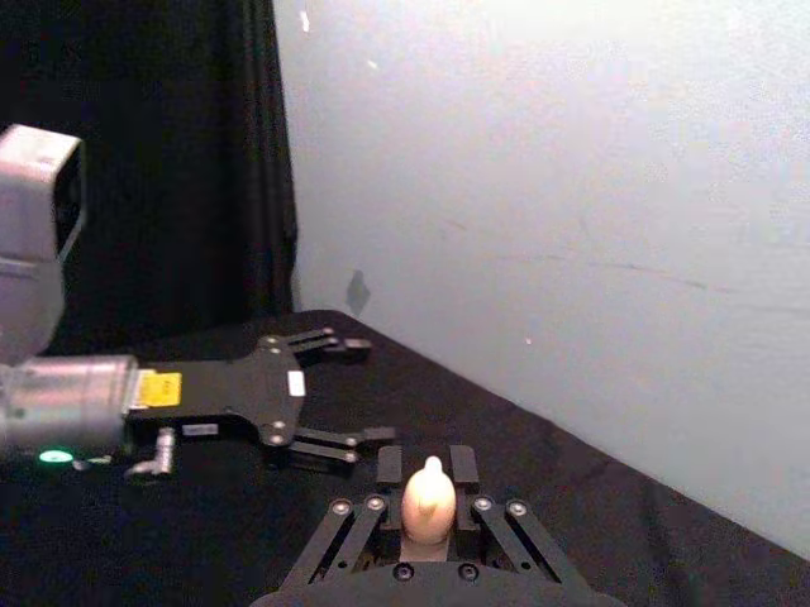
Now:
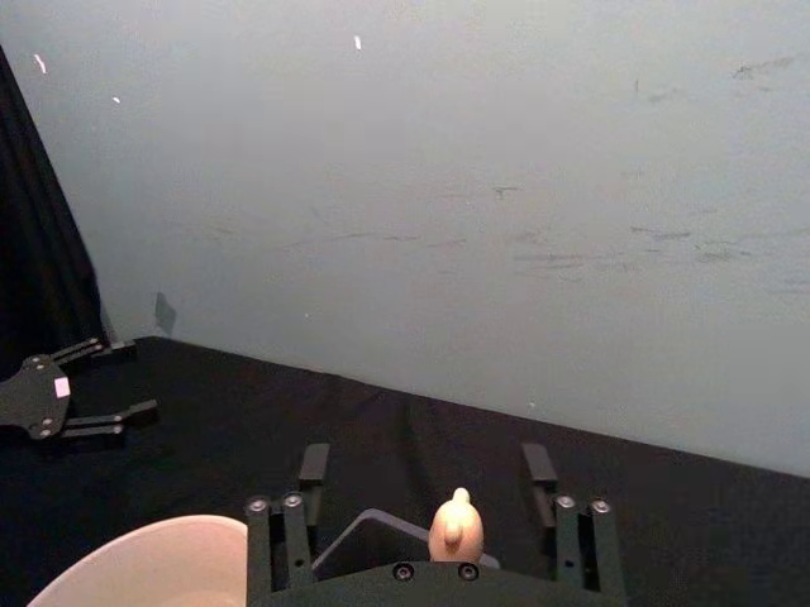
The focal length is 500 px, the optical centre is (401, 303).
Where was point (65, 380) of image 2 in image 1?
[299, 374]
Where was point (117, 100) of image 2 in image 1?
[370, 63]
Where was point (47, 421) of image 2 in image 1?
[279, 425]
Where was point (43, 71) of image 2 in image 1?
[305, 29]
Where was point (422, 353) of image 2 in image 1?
[686, 434]
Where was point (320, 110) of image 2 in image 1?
[638, 103]
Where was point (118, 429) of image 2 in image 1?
[351, 457]
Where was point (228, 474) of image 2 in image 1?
hidden
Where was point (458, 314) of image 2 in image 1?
[770, 405]
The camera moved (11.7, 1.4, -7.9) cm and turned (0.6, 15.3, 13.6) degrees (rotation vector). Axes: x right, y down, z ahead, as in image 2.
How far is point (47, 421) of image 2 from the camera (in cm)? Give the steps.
Same point in image 1: (279, 425)
Lens distortion: small
Corrected for the turn = (279, 425) rotated by (-0.6, -15.3, -13.6) degrees = (163, 488)
Parallax in x = 163 - 47 = 116 px
Pixels from centre = 163 - 401 = -238 px
Depth = (focal length × move right - pixels from centre × move ahead) / parallax = (500 × 11.7 - (-238) × (-7.9)) / 116 = (5850 - 1880.2) / 116 = 3969.8 / 116 = 34.2 cm
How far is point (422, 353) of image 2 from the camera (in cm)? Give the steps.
Same point in image 1: (686, 434)
Lens distortion: small
Corrected for the turn = (686, 434) rotated by (-0.6, -15.3, -13.6) degrees = (551, 377)
Parallax in x = 551 - 422 = 129 px
Pixels from centre = 551 - 401 = 150 px
Depth = (focal length × move right - pixels from centre × move ahead) / parallax = (500 × 11.7 - 150 × (-7.9)) / 129 = (5850 - (-1185)) / 129 = 7035 / 129 = 54.5 cm
